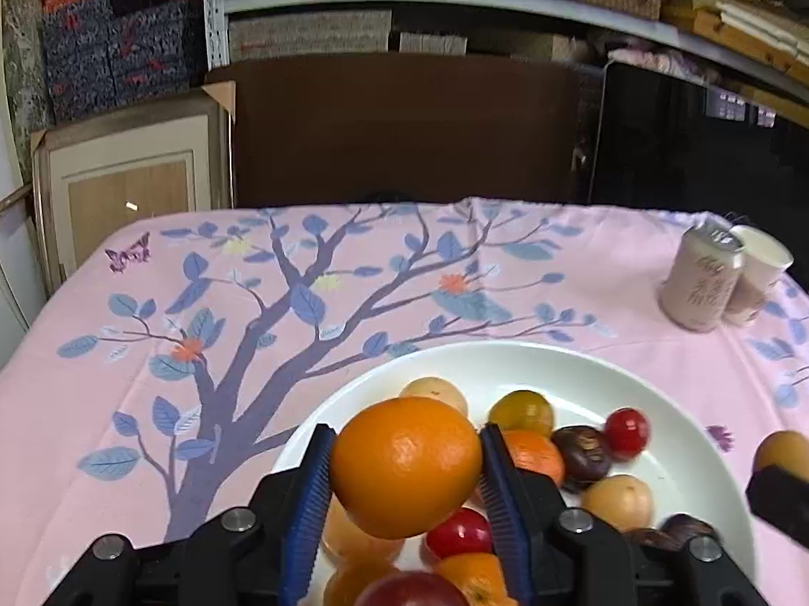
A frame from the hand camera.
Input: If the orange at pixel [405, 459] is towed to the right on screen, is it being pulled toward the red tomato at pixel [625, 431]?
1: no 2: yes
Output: 2
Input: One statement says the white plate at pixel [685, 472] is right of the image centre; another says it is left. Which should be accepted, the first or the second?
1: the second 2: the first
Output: 2
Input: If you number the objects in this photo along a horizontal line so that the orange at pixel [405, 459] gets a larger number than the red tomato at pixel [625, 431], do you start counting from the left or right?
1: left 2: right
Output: 2
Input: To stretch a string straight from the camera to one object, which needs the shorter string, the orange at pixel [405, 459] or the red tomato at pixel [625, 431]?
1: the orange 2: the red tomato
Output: 1
